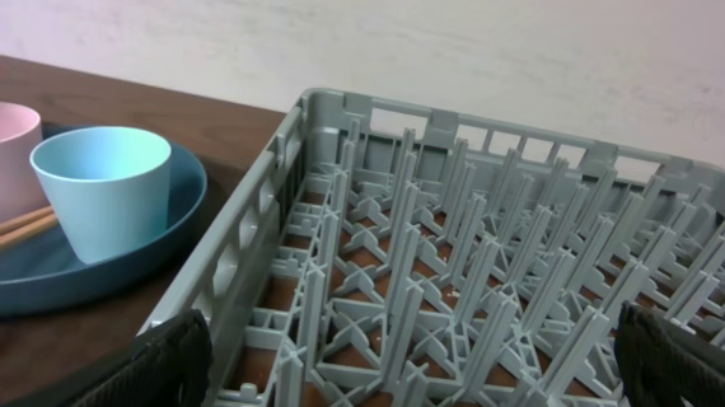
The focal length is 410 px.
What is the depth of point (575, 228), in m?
0.46
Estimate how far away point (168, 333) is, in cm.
8.2
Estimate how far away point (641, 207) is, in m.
0.46
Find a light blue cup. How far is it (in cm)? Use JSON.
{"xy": [99, 164], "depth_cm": 29.2}
